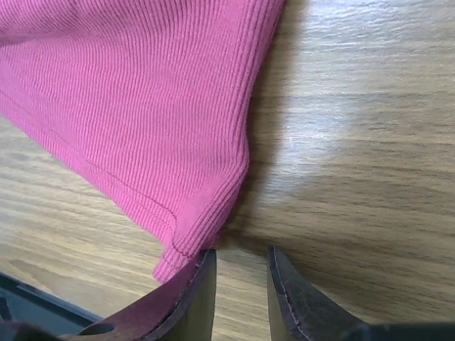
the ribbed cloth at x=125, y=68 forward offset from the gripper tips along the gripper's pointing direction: 0.054 m
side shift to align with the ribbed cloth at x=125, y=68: Left by 0.044 m
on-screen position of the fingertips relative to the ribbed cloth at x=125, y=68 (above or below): Below
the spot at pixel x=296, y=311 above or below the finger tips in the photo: Below
